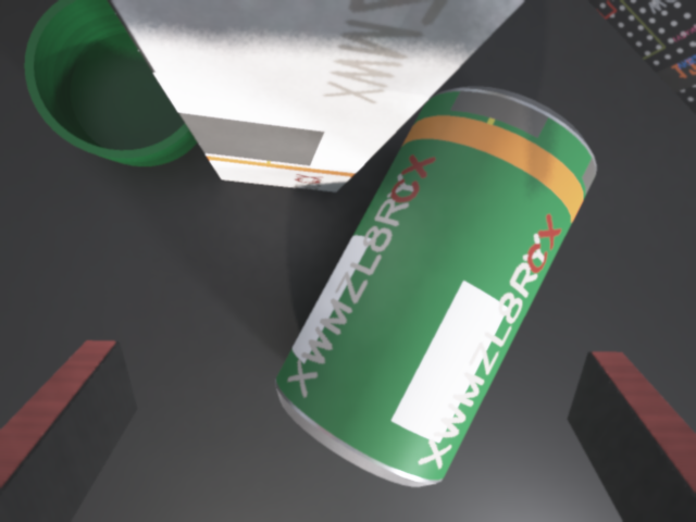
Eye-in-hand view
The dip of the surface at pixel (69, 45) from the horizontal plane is 85°.
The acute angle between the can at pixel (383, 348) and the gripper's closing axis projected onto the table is 62°.
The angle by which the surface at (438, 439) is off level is 25°.
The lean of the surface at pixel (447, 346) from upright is 89°.
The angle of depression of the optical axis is 80°.
